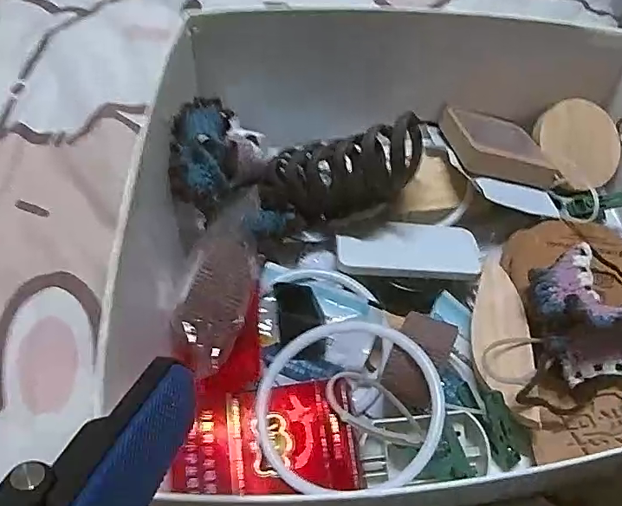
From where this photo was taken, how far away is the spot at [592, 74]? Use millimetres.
326 millimetres.
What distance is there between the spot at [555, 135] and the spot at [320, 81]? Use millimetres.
169 millimetres.
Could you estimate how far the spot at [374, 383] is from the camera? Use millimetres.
245 millimetres.
